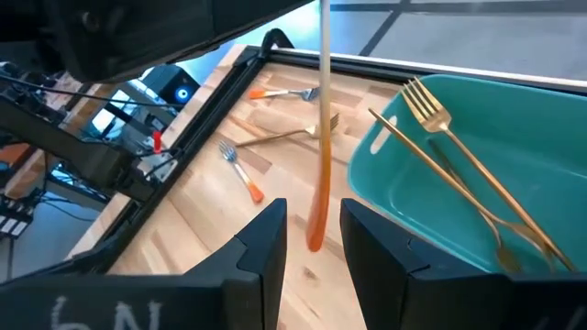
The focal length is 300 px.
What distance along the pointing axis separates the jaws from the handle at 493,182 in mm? roughly 141 mm
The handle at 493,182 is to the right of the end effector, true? yes
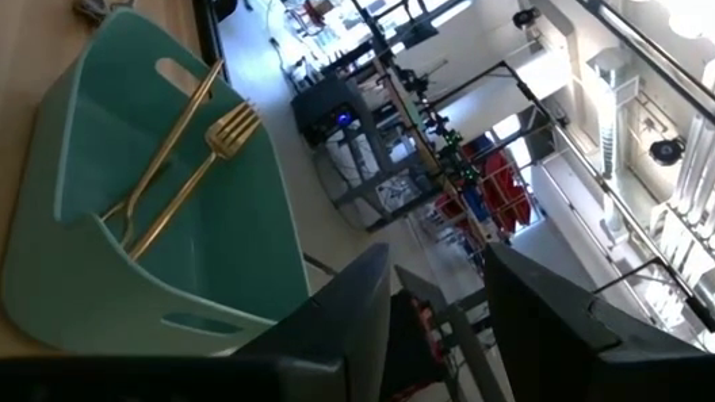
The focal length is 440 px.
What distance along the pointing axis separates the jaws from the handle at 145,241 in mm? roughly 132 mm
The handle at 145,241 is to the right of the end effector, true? no
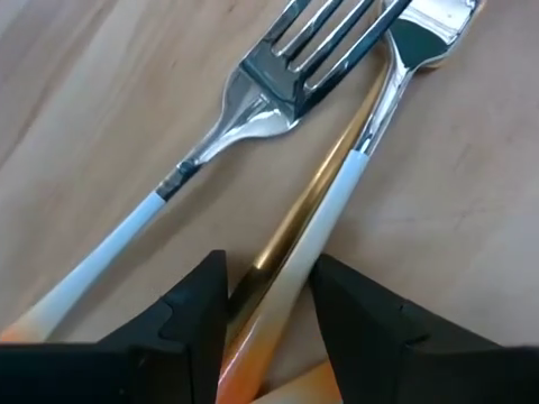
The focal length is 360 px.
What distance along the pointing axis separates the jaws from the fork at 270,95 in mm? roughly 6 mm
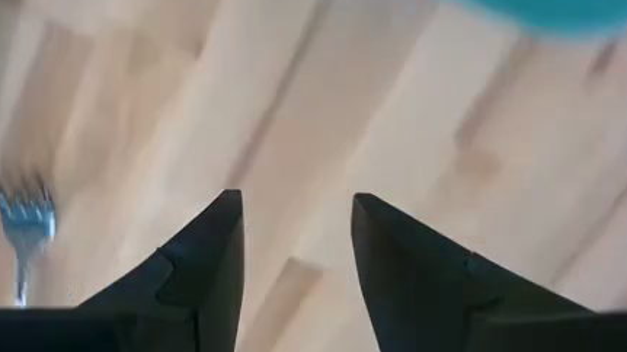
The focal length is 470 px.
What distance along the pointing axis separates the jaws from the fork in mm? roughly 105 mm
